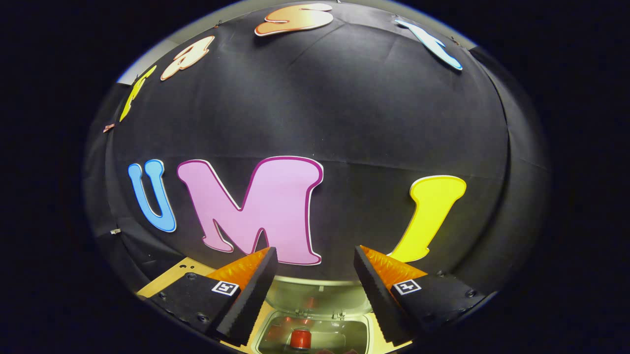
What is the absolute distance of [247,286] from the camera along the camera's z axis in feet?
0.228

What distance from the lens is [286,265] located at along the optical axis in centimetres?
36.2

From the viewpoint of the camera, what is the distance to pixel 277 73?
0.685 feet

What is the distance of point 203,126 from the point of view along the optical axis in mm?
245

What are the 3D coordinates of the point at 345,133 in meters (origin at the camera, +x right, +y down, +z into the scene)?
(0.048, -0.088, 0.237)

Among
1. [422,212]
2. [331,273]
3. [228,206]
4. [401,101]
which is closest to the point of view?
[401,101]

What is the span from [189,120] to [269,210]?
294 mm

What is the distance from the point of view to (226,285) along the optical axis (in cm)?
6.0

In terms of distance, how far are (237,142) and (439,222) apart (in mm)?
470

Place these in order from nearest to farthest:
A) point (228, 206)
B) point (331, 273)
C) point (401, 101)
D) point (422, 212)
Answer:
point (401, 101), point (422, 212), point (228, 206), point (331, 273)

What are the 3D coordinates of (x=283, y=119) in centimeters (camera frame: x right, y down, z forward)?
(-5.1, -11.7, 23.8)

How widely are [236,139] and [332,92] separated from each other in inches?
7.54

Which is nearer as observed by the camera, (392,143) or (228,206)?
(392,143)

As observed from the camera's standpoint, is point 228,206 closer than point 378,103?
No

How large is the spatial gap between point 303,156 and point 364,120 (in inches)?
4.73

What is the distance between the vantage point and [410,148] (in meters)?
0.231

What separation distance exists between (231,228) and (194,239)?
22.9cm

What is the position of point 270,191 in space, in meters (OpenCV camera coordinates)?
(-0.080, 0.020, 0.279)

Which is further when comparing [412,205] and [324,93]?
[412,205]

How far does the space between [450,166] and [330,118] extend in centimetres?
25.9

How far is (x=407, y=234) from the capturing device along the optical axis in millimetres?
288

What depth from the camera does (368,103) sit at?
21.5cm

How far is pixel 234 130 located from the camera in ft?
0.811
